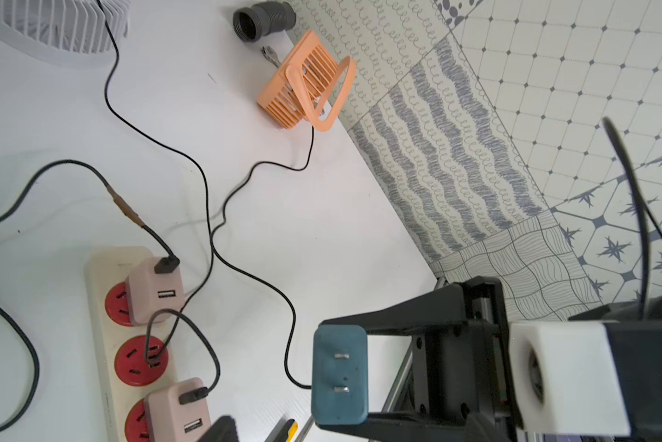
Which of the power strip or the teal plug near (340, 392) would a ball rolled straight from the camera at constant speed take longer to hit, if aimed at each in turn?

The power strip.

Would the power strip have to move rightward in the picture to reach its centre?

Yes.

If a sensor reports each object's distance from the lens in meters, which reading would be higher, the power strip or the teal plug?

The power strip.

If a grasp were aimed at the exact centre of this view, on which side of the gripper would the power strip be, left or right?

Left.

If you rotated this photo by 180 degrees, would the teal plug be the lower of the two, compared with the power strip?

No.

